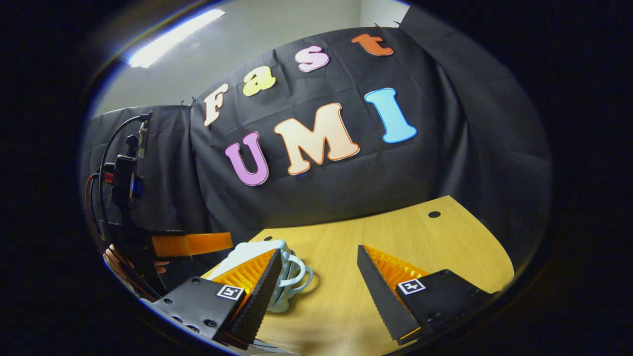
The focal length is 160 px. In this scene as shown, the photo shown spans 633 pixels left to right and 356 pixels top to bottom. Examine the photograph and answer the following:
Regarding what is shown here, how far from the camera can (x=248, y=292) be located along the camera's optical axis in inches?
2.70

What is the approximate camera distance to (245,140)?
815 mm

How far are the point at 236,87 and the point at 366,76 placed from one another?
2.803ft

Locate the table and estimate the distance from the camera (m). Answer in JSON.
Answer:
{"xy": [396, 232], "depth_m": 0.535}

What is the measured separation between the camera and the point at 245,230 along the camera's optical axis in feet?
3.394

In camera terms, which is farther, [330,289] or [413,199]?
[413,199]

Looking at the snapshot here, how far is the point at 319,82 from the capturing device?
684 millimetres

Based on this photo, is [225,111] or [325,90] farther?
[225,111]

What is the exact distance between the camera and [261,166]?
2.718 ft

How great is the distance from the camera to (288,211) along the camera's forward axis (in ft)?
2.905

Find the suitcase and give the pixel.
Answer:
(250,250)

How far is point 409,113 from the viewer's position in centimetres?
58.5

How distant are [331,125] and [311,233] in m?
0.622

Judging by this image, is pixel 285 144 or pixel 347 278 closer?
pixel 347 278

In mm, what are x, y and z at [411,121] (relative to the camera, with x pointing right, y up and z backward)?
(444, 329, -592)

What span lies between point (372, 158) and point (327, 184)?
10.36 inches

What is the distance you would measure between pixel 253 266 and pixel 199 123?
136.6cm

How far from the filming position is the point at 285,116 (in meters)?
0.759

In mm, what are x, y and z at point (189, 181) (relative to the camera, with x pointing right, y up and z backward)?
(-1002, 18, -943)
